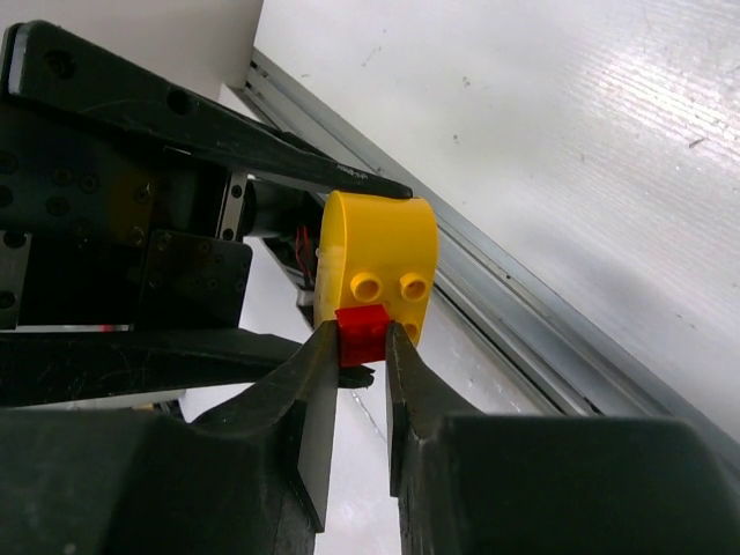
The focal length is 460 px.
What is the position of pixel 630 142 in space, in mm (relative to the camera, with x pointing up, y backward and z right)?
(73, -249, 139)

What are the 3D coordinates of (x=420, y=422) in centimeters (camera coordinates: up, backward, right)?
(-2.3, -7.0, 0.6)

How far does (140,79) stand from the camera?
0.14 metres

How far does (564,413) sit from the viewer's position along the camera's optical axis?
28.9 centimetres

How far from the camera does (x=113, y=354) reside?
0.477 feet

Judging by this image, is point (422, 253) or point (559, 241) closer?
point (422, 253)

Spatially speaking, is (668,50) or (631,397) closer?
(668,50)

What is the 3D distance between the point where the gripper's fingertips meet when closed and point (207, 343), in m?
0.06

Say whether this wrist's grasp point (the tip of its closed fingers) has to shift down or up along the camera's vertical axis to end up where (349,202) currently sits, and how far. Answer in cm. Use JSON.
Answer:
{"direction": "up", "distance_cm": 4.2}

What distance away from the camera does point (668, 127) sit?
234 millimetres

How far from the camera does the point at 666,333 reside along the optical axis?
23.8 centimetres

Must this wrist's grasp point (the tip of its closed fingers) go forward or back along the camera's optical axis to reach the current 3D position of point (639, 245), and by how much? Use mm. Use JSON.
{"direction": "forward", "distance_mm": 98}

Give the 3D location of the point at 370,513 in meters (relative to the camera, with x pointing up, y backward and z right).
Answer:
(-0.234, -0.439, -0.009)

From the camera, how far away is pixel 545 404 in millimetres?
294

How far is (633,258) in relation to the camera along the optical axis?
9.83 inches

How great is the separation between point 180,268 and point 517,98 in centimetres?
24.1

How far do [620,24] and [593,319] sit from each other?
6.60 inches

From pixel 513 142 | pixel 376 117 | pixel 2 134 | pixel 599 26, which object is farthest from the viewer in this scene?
pixel 376 117

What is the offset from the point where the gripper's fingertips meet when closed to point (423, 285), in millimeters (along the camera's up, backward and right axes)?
(16, -2, 20)

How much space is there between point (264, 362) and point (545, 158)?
0.22 meters

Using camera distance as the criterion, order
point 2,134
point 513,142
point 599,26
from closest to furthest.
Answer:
1. point 2,134
2. point 599,26
3. point 513,142

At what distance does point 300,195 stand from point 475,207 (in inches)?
8.86

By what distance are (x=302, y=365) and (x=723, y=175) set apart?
8.94 inches

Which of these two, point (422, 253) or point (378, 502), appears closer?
point (422, 253)

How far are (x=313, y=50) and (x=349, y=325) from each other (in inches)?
17.74

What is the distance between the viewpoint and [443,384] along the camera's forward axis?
92 mm

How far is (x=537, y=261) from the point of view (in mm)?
295
